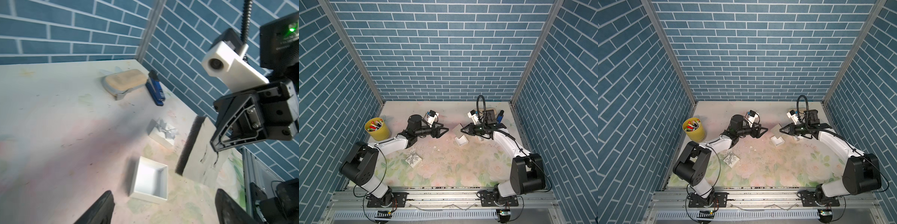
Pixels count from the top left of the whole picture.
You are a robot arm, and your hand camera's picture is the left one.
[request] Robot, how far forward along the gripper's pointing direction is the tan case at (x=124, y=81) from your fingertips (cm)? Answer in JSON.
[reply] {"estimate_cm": 34.9}
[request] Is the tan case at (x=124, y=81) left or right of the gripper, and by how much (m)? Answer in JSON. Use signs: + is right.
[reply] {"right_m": -0.127}
